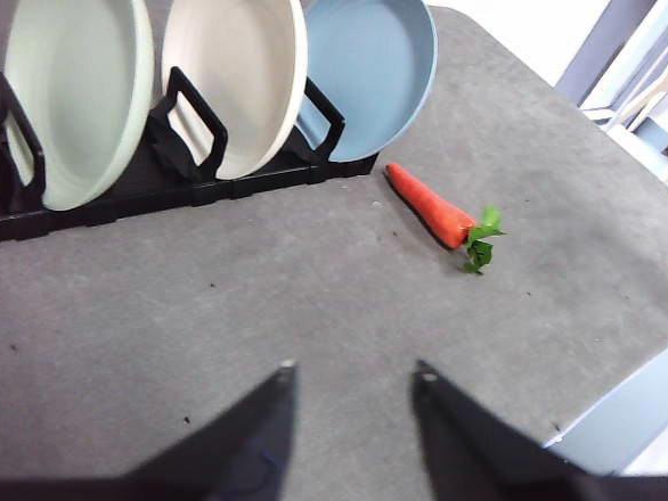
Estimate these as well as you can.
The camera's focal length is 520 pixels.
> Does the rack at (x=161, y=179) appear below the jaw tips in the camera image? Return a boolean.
false
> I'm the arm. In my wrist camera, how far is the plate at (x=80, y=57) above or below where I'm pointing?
8.9 cm up
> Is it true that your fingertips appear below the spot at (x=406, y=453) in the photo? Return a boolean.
false
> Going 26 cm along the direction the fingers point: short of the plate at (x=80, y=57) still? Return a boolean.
true
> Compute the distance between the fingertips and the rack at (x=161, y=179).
41.3 cm
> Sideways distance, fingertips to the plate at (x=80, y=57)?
21.8 cm left
